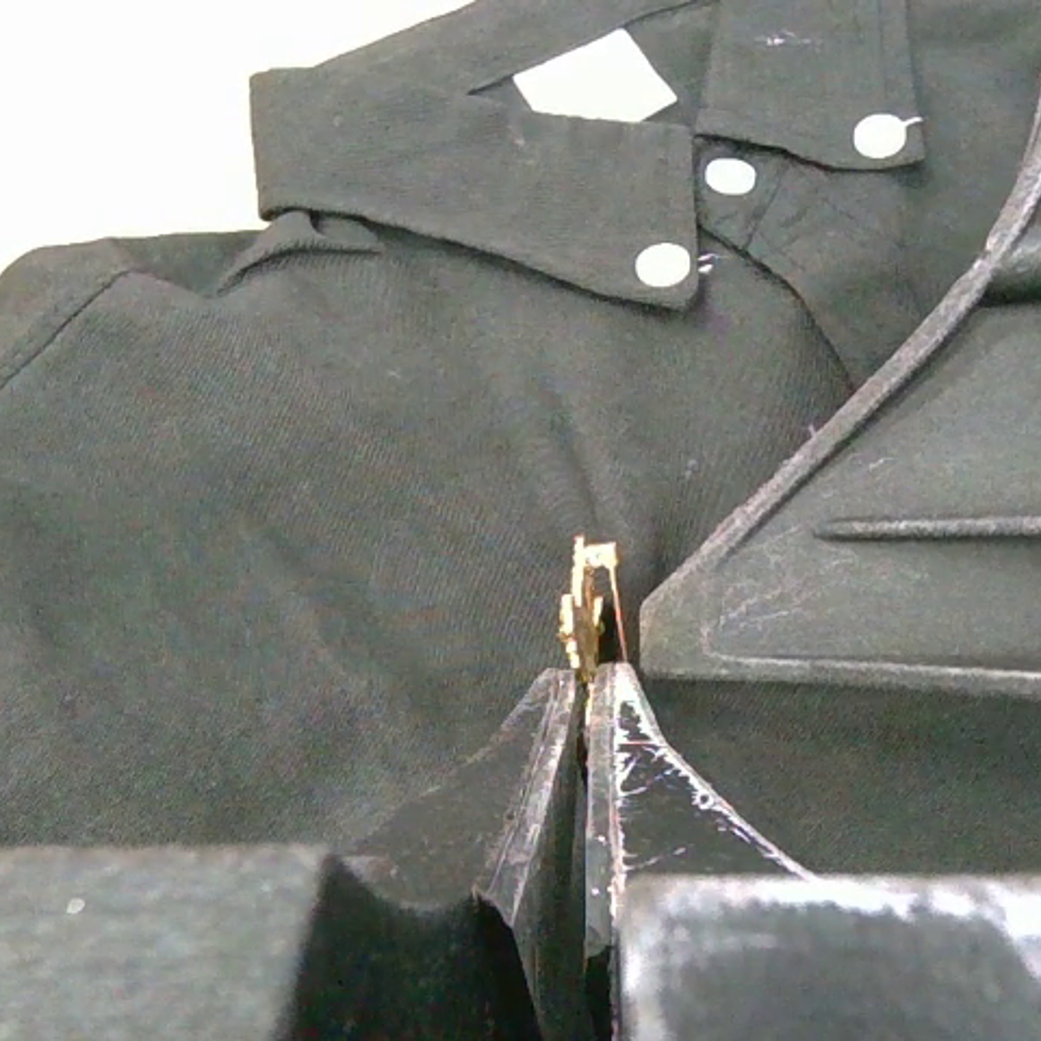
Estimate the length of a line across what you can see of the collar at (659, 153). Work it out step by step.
Physical size: about 15.5 cm
Edges: (256, 153), (922, 153)
Apparent size = 922 - 256 = 666 px
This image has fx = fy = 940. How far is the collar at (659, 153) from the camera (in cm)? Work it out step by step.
Depth = focal length * physical size / apparent size = 940 * 15.5 / 666 = 21.9 cm
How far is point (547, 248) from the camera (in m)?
0.202
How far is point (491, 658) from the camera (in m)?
0.170
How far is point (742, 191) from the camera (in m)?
0.212
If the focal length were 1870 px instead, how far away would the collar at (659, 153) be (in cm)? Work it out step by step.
Depth = focal length * physical size / apparent size = 1870 * 15.5 / 666 = 43.5 cm
